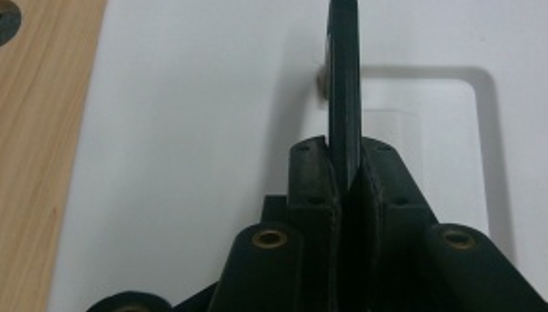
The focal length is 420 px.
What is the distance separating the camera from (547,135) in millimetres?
164

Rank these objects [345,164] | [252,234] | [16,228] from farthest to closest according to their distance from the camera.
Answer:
[16,228] > [345,164] > [252,234]

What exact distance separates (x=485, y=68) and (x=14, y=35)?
1.188 ft

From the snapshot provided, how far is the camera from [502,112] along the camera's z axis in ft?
0.557

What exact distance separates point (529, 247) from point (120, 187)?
0.165m

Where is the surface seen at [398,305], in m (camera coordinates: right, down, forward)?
(0.024, 0.029, 0.079)

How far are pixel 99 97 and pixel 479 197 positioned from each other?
16.9 centimetres

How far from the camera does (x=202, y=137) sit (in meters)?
0.181

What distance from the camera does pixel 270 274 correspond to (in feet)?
0.212

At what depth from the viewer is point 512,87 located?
17.2 cm

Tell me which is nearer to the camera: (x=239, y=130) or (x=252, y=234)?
(x=252, y=234)

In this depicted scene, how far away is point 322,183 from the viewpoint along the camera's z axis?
0.087 m

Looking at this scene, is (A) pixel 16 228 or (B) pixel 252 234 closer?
(B) pixel 252 234

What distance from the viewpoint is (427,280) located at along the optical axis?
6.6 cm

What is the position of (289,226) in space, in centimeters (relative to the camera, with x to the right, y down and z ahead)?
(0.3, 1.3, 7.9)

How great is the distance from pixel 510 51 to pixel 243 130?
0.122 meters

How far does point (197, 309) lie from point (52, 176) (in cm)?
29.0

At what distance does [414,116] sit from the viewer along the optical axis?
17.8cm

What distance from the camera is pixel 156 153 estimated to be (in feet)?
0.593

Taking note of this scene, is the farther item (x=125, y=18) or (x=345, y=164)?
(x=125, y=18)

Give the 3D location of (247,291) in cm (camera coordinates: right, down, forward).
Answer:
(-0.4, 2.0, 6.1)

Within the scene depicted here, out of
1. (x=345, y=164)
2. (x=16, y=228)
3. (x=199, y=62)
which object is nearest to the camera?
(x=345, y=164)

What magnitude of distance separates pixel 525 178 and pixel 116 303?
159mm
